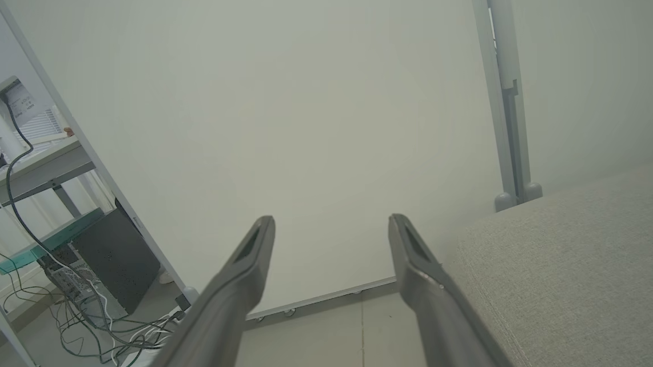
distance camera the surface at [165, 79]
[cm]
62.1 cm
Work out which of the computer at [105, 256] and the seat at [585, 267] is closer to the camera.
the seat
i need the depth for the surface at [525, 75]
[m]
0.590 m
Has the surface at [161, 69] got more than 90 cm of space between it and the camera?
no
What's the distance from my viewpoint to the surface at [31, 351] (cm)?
136.5 cm
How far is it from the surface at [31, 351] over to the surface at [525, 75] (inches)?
92.2 in
